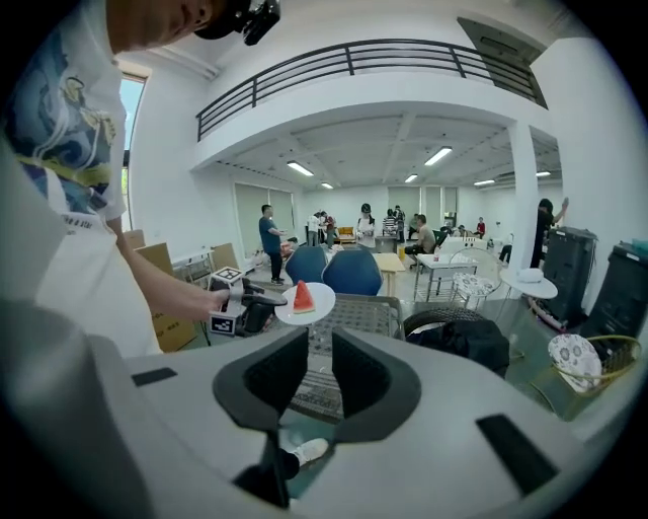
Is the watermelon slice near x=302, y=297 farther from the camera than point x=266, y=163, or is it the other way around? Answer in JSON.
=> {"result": "point x=266, y=163"}
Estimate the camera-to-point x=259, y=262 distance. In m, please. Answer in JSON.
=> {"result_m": 4.57}
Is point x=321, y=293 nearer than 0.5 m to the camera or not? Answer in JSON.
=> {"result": true}
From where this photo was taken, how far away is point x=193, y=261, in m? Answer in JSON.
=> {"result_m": 2.32}
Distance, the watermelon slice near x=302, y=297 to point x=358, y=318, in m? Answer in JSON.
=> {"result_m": 0.43}
